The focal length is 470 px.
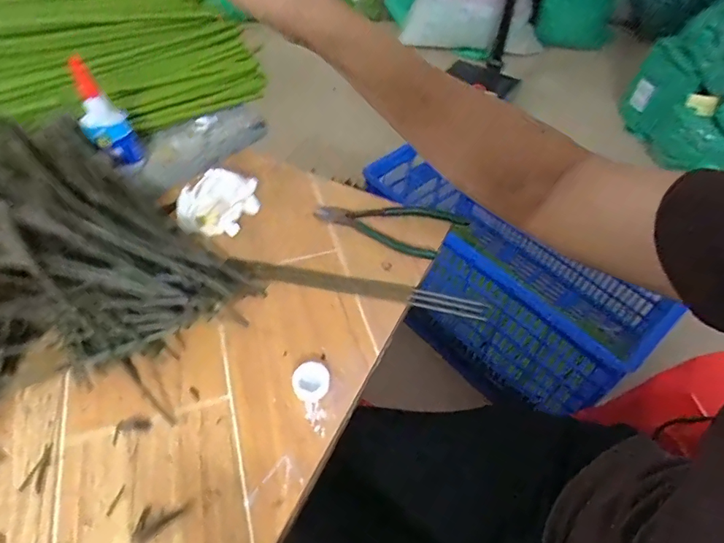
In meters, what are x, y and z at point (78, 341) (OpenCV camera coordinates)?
(-0.254, 0.063, 0.420)

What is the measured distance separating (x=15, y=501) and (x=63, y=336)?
13.4 cm

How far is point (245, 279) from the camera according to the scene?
19.56 inches

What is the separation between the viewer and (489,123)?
1.106ft

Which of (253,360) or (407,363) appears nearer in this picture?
(253,360)

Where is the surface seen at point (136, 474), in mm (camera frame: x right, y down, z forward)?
(-185, 166, 384)

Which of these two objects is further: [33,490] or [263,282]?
[263,282]

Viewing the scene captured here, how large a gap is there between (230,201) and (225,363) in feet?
0.69

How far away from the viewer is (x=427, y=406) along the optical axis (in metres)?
1.16

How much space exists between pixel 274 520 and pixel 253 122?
0.49 meters

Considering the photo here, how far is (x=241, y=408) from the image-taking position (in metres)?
0.42

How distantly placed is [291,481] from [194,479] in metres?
0.08

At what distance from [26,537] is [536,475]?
1.408 feet

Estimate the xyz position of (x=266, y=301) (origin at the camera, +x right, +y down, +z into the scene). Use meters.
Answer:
(-0.101, 0.031, 0.493)

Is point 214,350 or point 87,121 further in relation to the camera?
point 87,121

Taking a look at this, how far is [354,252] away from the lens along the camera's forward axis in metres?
0.54

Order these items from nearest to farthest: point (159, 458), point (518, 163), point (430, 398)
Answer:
point (518, 163)
point (159, 458)
point (430, 398)

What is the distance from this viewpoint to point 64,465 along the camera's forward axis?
38.6cm

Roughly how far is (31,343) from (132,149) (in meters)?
0.24

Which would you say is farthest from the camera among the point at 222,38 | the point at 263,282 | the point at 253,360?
the point at 222,38

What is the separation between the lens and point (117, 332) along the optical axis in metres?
0.42

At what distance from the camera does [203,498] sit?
373mm

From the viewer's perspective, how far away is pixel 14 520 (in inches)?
14.27
